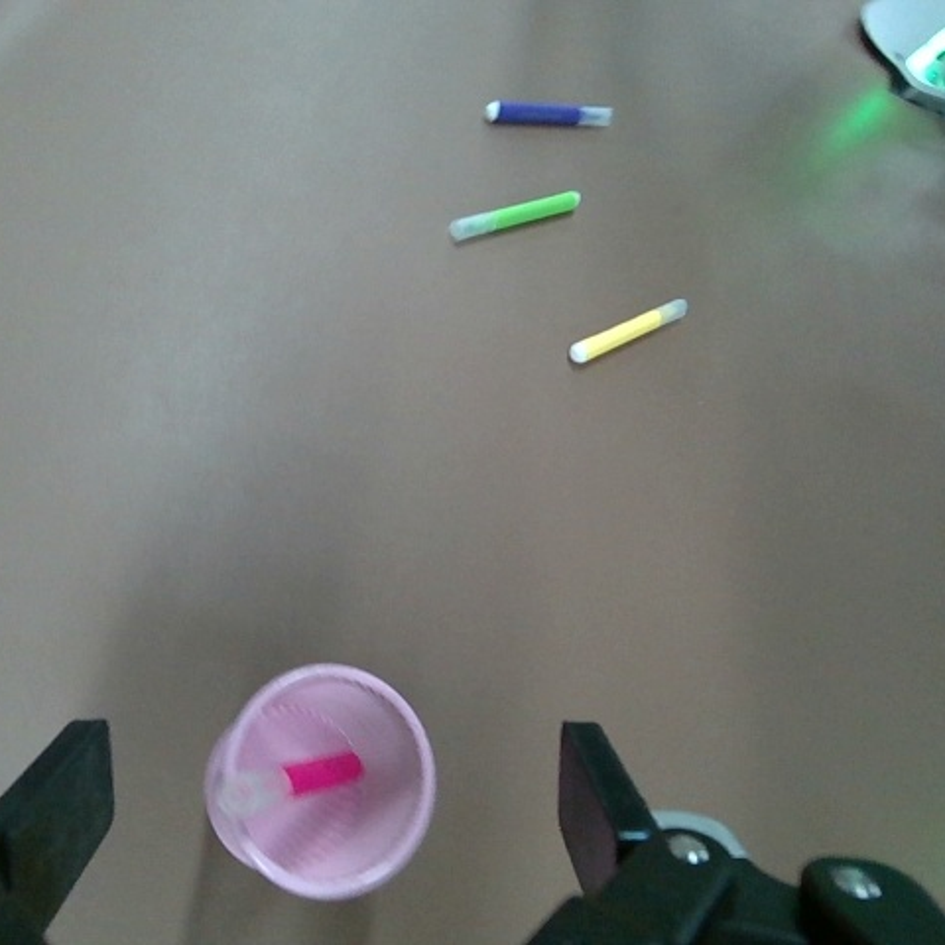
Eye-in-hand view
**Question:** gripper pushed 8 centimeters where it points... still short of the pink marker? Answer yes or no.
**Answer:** yes

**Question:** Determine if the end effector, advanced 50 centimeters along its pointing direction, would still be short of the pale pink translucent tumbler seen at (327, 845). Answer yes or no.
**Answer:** no

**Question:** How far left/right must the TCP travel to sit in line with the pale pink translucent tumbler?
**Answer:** left: 2.0 centimeters

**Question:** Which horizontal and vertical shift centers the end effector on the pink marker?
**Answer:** left: 4.5 centimeters and down: 7.3 centimeters

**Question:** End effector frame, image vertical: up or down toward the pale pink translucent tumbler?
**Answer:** down

